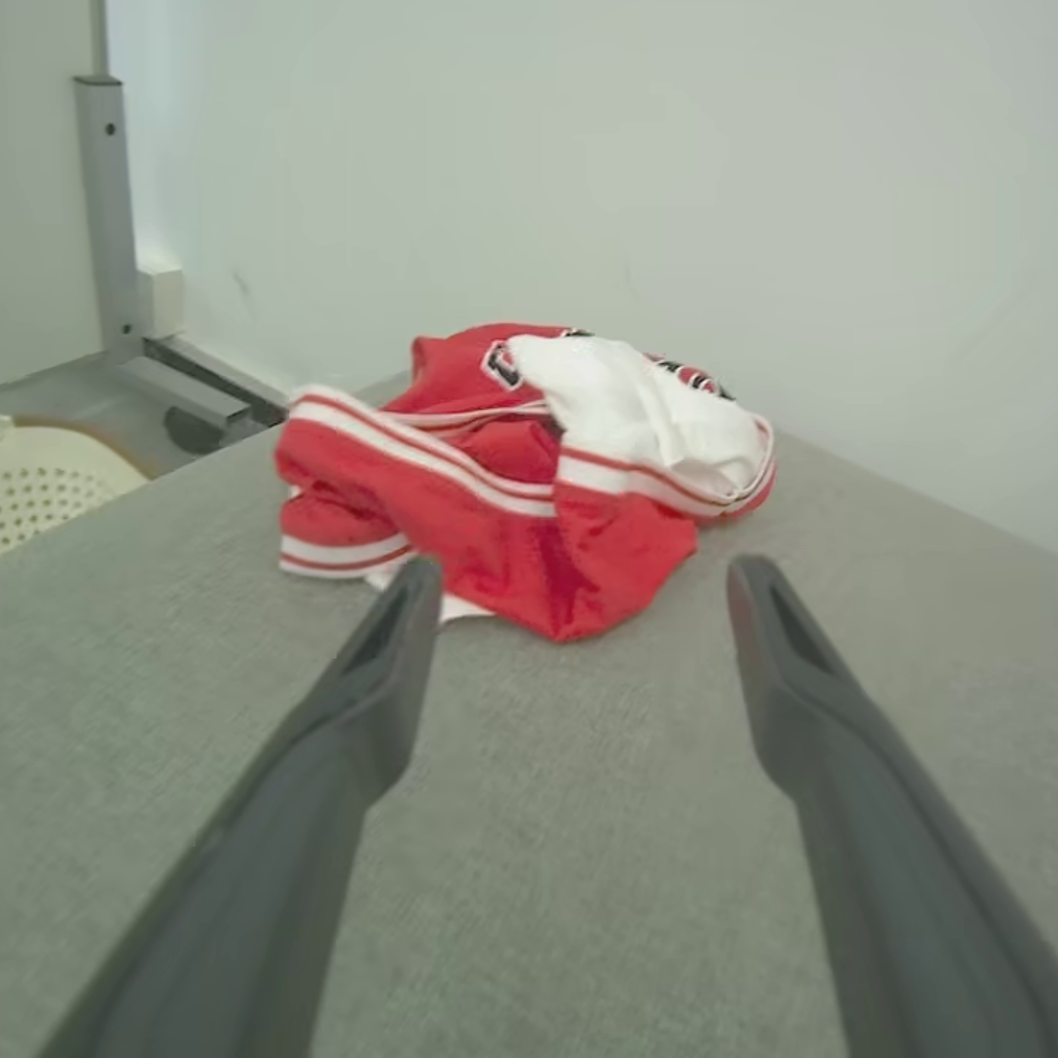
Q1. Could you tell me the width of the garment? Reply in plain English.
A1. About 184 millimeters.

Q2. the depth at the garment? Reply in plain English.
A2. Its depth is about 277 millimeters.

